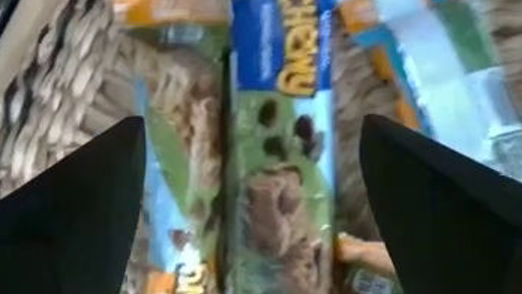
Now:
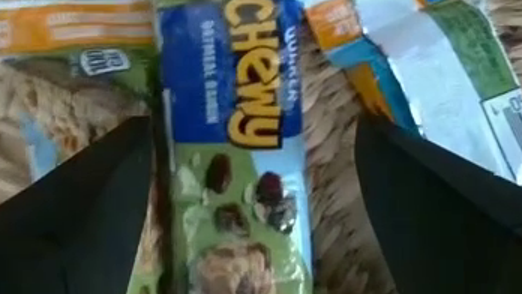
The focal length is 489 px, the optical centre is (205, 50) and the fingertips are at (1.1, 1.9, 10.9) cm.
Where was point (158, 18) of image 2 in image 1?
[230, 2]
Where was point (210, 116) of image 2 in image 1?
[264, 71]
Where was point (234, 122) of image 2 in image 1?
[282, 77]
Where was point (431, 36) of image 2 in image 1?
[432, 26]
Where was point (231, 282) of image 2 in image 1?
[273, 194]
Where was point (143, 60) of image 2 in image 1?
[217, 32]
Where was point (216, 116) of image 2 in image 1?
[269, 72]
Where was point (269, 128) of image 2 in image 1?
[307, 82]
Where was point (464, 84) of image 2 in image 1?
[453, 61]
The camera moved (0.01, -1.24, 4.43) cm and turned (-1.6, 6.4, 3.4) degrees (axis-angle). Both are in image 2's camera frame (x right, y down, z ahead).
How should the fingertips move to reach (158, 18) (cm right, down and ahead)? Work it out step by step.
Match in image 1: (230, 2)
Lens distortion: small
Without the rotation = (230, 2) rotated by (1.6, -6.4, -3.4) degrees = (172, -12)
Shift in y = -12 - 18 = -30 px
Pixels from centre = -12 - 50 = -62 px
Depth = (focal length * move down - pixels from centre * move ahead) / shift = (489 * (-1.24) - (-62) * 4.43) / (-30) = (-606.36 - (-274.66)) / (-30) = -331.7 / (-30) = 11.1 cm
Right of the camera = (x - centre x) * depth / focal length = (158 - 205) * 11.1 / 489 = -1.1 cm
Down from the camera = (y - centre y) * depth / focal length = (18 - 50) * 11.1 / 489 = -0.7 cm
From the fingertips = (right, down, depth) - fingertips = (-1.1, -0.7, 11.1) - (1.1, 1.9, 10.9) = (-2.2, -2.6, 0.2) cm
Would the fingertips close on that exact spot? no
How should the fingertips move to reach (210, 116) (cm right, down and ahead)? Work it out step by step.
Match in image 1: (264, 71)
Lens distortion: small
Without the rotation = (264, 71) rotated by (1.6, -6.4, -3.4) degrees = (210, 55)
Shift in y = 55 - 116 = -61 px
Pixels from centre = 55 - 50 = 5 px
Depth = (focal length * move down - pixels from centre * move ahead) / shift = (489 * (-1.24) - 5 * 4.43) / (-61) = (-606.36 - 22.15) / (-61) = -628.51 / (-61) = 10.3 cm
Right of the camera = (x - centre x) * depth / focal length = (210 - 205) * 10.3 / 489 = 0.1 cm
Down from the camera = (y - centre y) * depth / focal length = (116 - 50) * 10.3 / 489 = 1.4 cm
From the fingertips = (right, down, depth) - fingertips = (0.1, 1.4, 10.3) - (1.1, 1.9, 10.9) = (-1.0, -0.5, -0.6) cm
Would the fingertips close on that exact spot? yes
